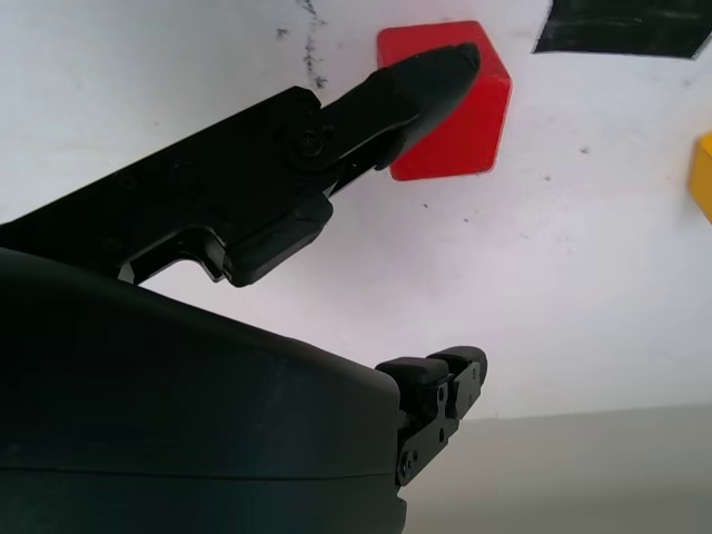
Input: For the log: distance between the surface at (148, 45) and the surface at (566, 445) (metres)? Format: JSON
Output: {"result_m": 0.922}
Input: distance from camera to the surface at (148, 45) (metres)? Format: JSON
Output: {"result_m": 0.190}
Input: Tell me the distance from the viewpoint to the surface at (574, 122). Measure in metres. Format: JSON
Output: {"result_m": 0.240}
Input: which one closer to camera, the surface at (346, 317) or the surface at (684, 220)? Format: JSON
Output: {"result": "surface at (684, 220)"}
Input: Please tell me the depth of the surface at (566, 445) as seen from the camera. Measure in metres. Format: JSON
Output: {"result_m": 0.839}
Input: Between the surface at (634, 377) and the surface at (615, 458), which is further from where the shot was taken? Format: JSON
Output: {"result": "surface at (615, 458)"}
Input: The surface at (615, 458) is how far from the surface at (346, 317) (metres)? Format: JSON
Output: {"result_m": 0.742}
